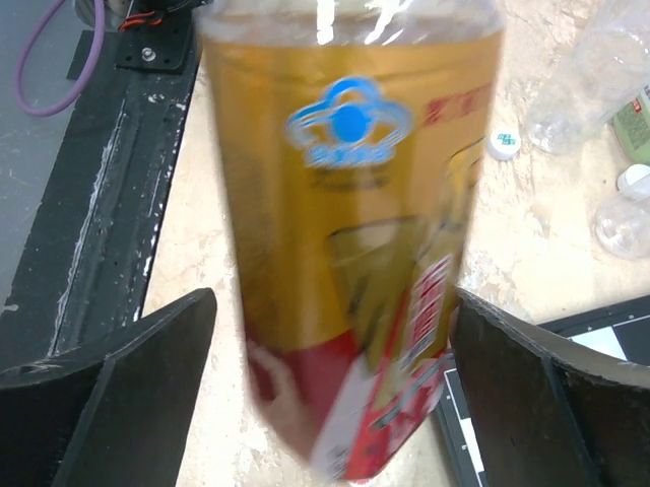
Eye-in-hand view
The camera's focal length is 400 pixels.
Rotate the picture 90 degrees clockwise. Does the white cap at (504, 144) end up above or below the bottle at (603, 73)?
Options: below | above
above

After the white cap at (504, 144) and the bottle at (603, 73) trade places, the white cap at (504, 144) ends up on which side of where it started in the image, right or left?
Options: left | right
right

If you were aiming the camera, would you swing it right or left to put the chessboard at (614, 330) dead centre?
Options: left | right
right

